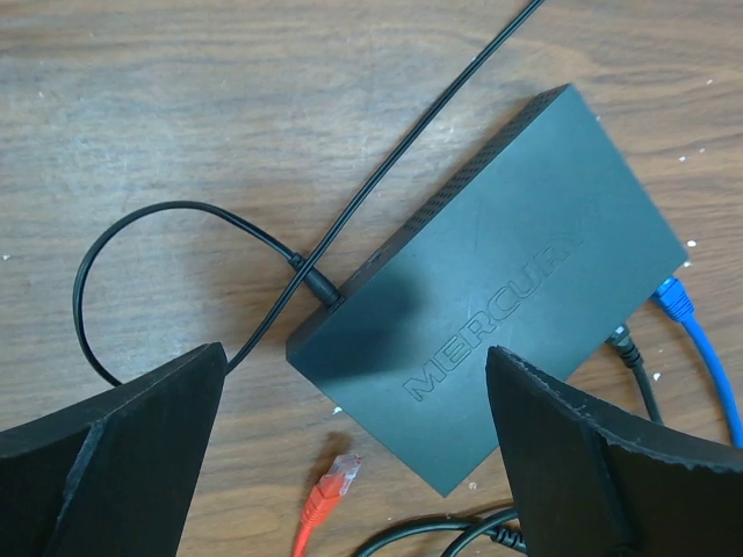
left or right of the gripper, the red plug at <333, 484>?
Left.
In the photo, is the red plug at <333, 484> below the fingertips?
Yes.
